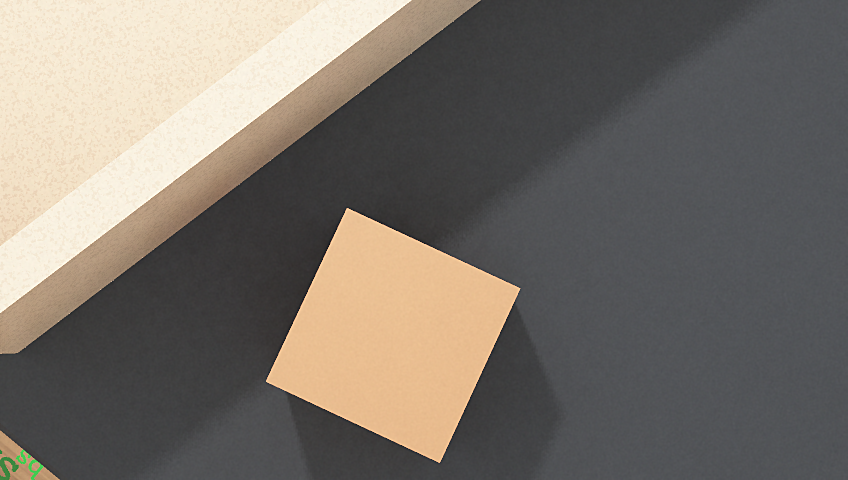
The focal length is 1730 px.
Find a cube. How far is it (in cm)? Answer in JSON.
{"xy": [393, 335], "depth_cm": 44.3}
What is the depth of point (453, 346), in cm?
44.3
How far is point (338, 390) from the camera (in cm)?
44.2
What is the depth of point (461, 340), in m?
0.44
